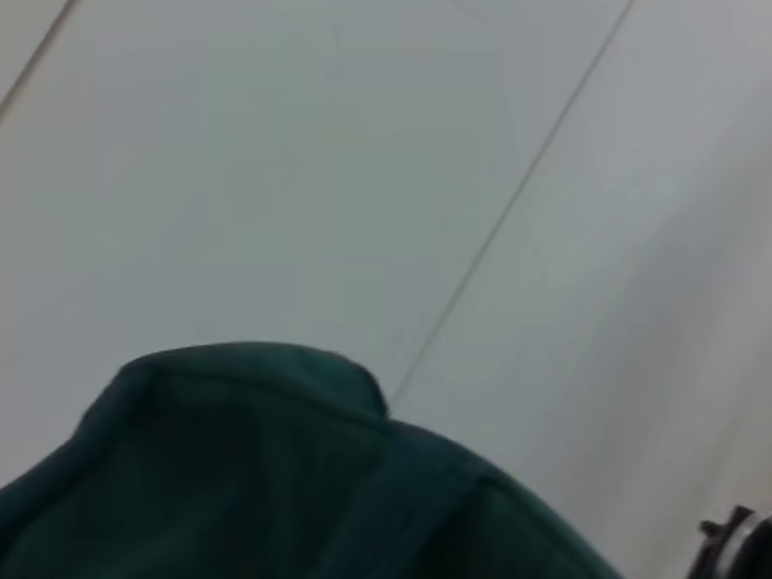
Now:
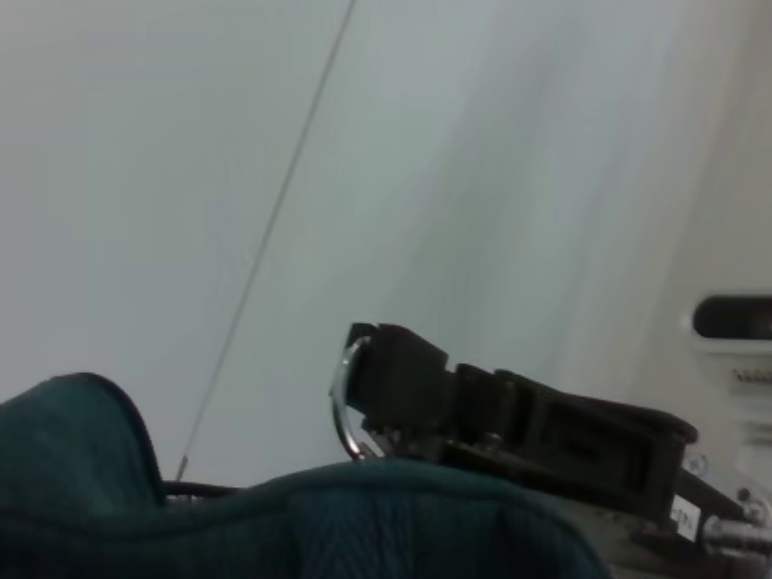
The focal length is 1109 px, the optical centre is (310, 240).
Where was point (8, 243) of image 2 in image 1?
[233, 248]
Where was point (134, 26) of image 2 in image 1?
[387, 66]
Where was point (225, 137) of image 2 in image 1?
[444, 186]
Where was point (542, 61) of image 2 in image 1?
[763, 166]
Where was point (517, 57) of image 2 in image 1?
[739, 157]
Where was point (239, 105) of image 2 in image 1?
[465, 157]
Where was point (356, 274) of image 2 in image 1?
[537, 343]
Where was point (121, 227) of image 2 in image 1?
[333, 253]
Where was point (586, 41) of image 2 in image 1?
out of view
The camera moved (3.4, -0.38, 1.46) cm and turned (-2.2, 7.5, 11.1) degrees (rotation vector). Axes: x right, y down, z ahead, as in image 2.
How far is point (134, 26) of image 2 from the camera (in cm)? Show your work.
Match in image 1: (387, 66)
Lens distortion: small
With the camera's turn undone = (387, 66) rotated by (2.2, -7.5, -11.1) degrees = (203, 24)
Disparity in x = 203 - 134 = 69 px
Pixels from centre = 203 - 310 = -107 px
Depth = (focal length × move right - pixels from centre × move ahead) / disparity = (1109 × 3.4 - (-107) × 1.46) / 69 = (3770.6 - (-156.22)) / 69 = 3926.82 / 69 = 56.9 cm
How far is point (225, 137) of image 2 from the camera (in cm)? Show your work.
Match in image 1: (444, 186)
Lens distortion: small
With the camera's turn undone = (444, 186) rotated by (2.2, -7.5, -11.1) degrees = (282, 133)
Disparity in x = 282 - 225 = 57 px
Pixels from centre = 282 - 310 = -28 px
Depth = (focal length × move right - pixels from centre × move ahead) / disparity = (1109 × 3.4 - (-28) × 1.46) / 57 = (3770.6 - (-40.88)) / 57 = 3811.48 / 57 = 66.9 cm
